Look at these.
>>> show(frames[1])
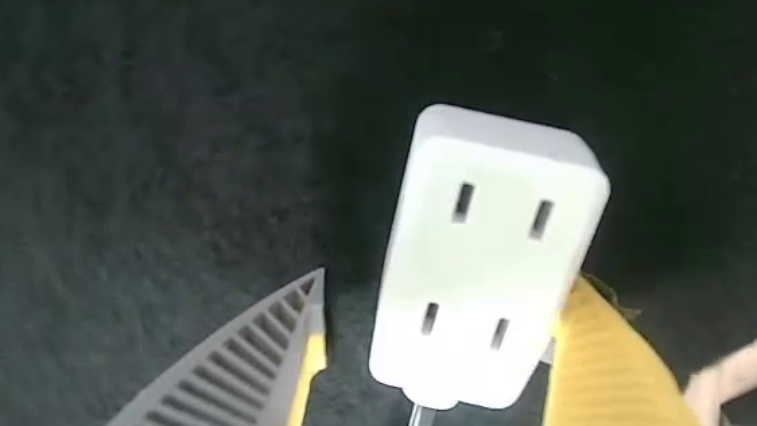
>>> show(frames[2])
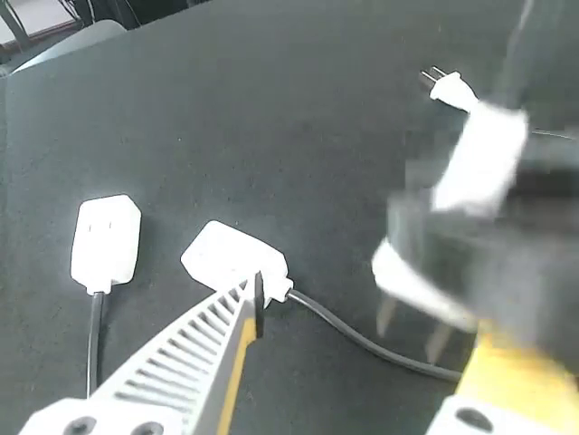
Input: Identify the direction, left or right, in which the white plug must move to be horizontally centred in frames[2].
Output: right
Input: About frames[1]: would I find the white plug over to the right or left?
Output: right
